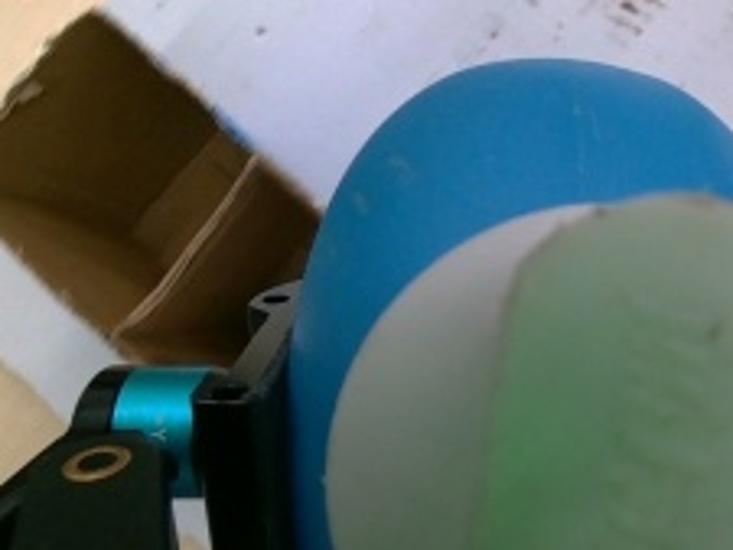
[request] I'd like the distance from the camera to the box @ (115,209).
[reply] Around 17.5 inches.
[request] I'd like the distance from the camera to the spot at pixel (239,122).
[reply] Around 18.6 inches.
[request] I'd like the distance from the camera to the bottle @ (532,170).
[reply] Around 3.2 inches.
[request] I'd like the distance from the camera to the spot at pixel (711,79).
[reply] Around 16.8 inches.
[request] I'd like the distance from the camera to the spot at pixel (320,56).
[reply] Around 18.4 inches.
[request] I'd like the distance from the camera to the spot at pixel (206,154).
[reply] Around 18.4 inches.
